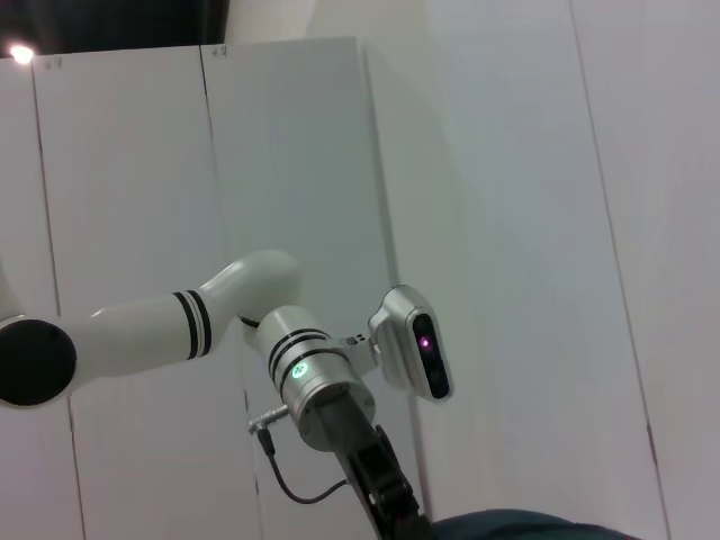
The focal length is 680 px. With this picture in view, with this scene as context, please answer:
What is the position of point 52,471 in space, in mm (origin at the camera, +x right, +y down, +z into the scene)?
(-641, 408, 1402)

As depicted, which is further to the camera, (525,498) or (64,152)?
(64,152)

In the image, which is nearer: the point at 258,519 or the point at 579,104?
the point at 579,104

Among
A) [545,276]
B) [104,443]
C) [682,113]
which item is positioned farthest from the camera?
[104,443]

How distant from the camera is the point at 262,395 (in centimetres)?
148.5

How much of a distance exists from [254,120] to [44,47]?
327.2 centimetres

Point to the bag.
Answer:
(529, 523)

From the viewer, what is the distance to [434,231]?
1.280 metres

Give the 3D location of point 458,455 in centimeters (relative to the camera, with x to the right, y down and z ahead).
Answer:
(17.3, 34.8, 129.8)

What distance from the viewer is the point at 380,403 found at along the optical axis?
1.510m

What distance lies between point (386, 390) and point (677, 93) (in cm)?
101.9

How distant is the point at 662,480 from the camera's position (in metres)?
0.748

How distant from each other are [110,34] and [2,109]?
3.077 meters

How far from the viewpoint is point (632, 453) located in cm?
79.0

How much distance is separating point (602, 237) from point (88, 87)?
121.9 cm

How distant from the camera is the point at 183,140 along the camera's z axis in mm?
1541

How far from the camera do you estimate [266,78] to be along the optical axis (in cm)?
158.8

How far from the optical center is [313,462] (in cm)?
148.0
